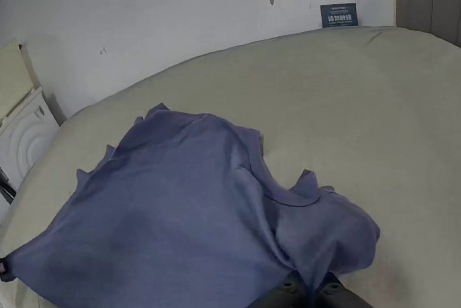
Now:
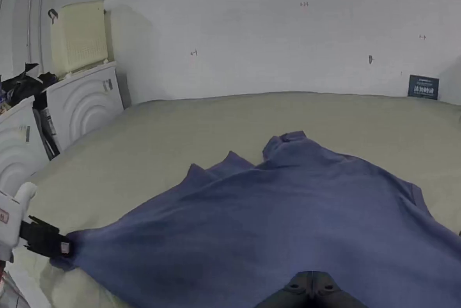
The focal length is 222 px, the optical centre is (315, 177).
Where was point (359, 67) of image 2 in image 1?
[261, 11]
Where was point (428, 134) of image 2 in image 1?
[315, 63]
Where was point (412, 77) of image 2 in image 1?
[324, 7]
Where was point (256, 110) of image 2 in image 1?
[153, 89]
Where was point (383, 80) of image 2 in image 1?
[290, 18]
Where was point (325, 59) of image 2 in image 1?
[223, 13]
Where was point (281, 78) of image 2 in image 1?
[186, 46]
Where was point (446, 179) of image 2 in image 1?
[309, 112]
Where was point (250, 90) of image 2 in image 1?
[160, 67]
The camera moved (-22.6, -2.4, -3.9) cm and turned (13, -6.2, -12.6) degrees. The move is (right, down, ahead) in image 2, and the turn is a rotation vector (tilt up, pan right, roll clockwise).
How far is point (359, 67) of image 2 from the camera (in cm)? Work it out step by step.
In image 1: (261, 11)
Lens distortion: too large to triangulate
Depth ≈ 104.0 cm
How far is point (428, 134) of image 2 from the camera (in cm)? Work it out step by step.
In image 1: (315, 63)
Lens distortion: too large to triangulate
Depth ≈ 59.7 cm
